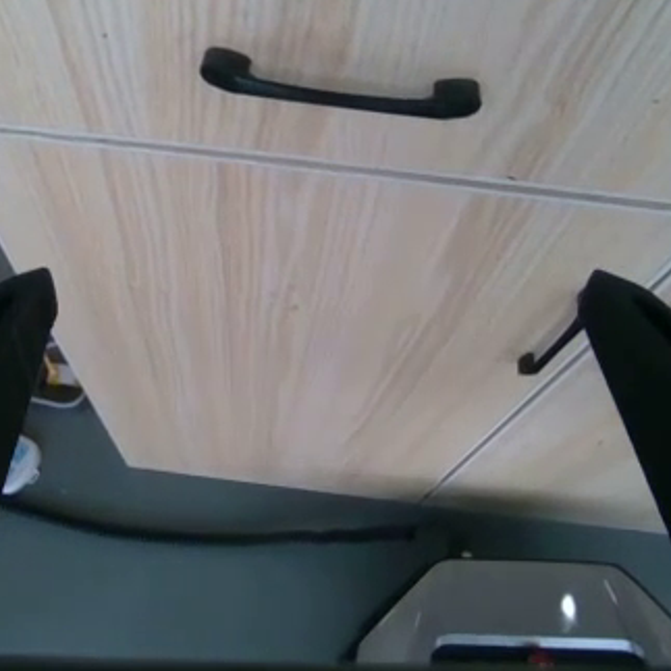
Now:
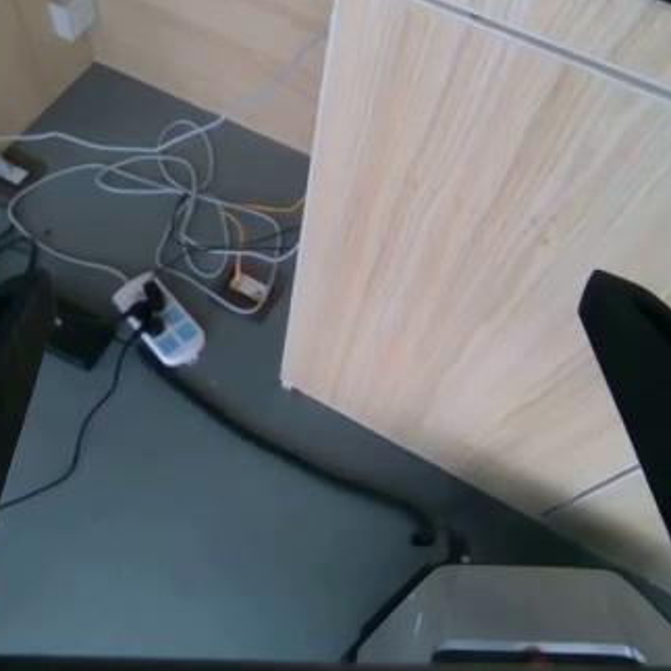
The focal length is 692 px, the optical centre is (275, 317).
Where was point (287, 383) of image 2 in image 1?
[135, 465]
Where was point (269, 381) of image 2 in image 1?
[118, 468]
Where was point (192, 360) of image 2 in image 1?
[33, 477]
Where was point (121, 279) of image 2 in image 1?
out of view
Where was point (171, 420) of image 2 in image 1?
[31, 550]
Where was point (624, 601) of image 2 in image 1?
[514, 571]
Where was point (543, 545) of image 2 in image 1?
[435, 524]
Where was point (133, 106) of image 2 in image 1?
out of view
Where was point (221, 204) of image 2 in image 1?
hidden
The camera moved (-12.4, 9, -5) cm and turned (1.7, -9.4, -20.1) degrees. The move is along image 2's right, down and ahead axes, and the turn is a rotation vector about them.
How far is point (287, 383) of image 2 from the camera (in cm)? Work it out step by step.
In image 1: (135, 465)
Lens distortion: small
Without the rotation = (135, 465) rotated by (-1.7, 9.4, 20.1) degrees = (203, 446)
Shift in x = 203 - 287 = -84 px
Pixels from centre = 203 - 275 = -72 px
Depth = (focal length * move right - pixels from centre * move ahead) / shift = (692 * (-12.4) - (-72) * (-5)) / (-84) = (-8580.8 - 360) / (-84) = -8940.8 / (-84) = 106.4 cm
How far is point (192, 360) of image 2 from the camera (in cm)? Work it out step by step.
In image 1: (33, 477)
Lens distortion: small
Without the rotation = (33, 477) rotated by (-1.7, 9.4, 20.1) degrees = (110, 420)
Shift in x = 110 - 192 = -82 px
Pixels from centre = 110 - 275 = -165 px
Depth = (focal length * move right - pixels from centre * move ahead) / shift = (692 * (-12.4) - (-165) * (-5)) / (-82) = (-8580.8 - 825) / (-82) = -9405.8 / (-82) = 114.7 cm
